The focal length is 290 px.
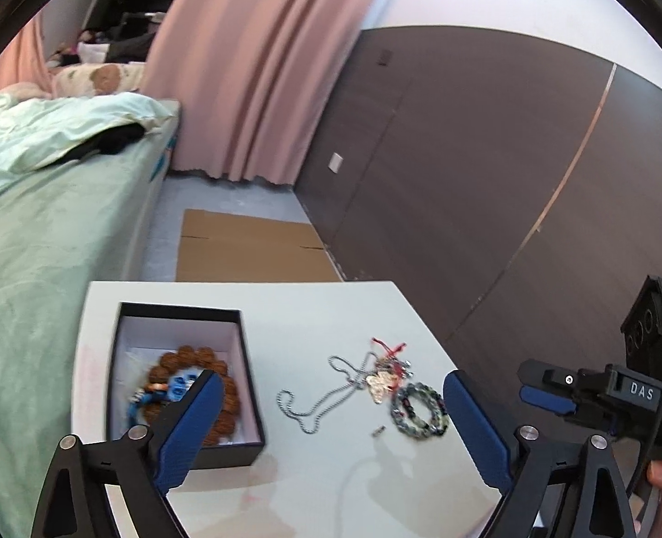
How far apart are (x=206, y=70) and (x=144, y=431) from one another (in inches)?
63.17

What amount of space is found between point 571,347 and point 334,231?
1.073 m

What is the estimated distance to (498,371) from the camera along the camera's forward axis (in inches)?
23.07

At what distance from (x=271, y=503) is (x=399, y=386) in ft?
0.620

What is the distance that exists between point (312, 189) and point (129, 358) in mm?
1503

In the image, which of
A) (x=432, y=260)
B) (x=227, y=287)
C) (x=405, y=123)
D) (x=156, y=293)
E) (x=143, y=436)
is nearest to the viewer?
(x=143, y=436)

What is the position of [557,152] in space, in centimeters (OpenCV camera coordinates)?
(53.9, -29.4, 47.9)

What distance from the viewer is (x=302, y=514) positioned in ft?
0.505

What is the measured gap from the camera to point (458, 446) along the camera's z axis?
249 millimetres

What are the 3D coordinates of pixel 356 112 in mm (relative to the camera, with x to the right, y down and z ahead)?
(121, -773, 1246)

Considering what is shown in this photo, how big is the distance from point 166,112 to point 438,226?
87.5 centimetres

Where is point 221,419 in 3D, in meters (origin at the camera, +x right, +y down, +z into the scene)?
(-0.082, 0.110, 0.178)

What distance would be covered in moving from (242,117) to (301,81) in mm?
376

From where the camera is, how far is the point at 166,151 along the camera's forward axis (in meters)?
0.976

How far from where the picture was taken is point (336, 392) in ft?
0.863

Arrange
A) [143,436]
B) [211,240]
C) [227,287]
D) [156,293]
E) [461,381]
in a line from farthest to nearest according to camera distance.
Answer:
[211,240]
[227,287]
[156,293]
[461,381]
[143,436]

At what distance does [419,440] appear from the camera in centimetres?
24.5

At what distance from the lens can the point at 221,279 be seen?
955mm

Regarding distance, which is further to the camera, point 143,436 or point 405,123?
point 405,123

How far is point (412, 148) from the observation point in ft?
3.031

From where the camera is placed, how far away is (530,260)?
0.553 meters

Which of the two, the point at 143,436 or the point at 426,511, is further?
the point at 426,511

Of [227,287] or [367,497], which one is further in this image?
[227,287]
